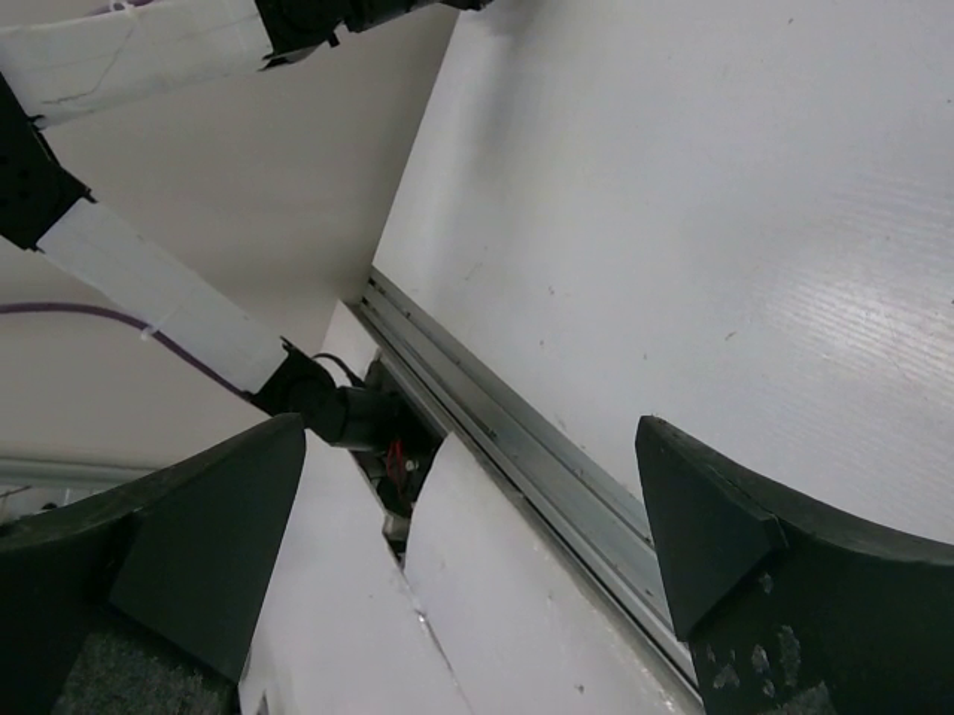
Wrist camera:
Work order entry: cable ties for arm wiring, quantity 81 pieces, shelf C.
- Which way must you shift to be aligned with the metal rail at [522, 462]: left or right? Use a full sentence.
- Relative to the gripper, the metal rail at [522, 462] is on the right.
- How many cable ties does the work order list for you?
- 81 pieces
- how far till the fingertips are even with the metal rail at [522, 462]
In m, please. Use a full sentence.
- For the fingertips to be even with the metal rail at [522, 462], the arm must advance 0.14 meters.
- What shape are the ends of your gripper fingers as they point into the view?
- They are wedge-shaped, narrowing towards their tips.
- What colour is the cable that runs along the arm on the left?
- The cable is purple.
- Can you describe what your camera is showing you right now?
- I see two dark gripper fingers in front of a mostly bare white surface with a metal rail along its edge, and a jointed arm with white-covered links and black joints on the left.
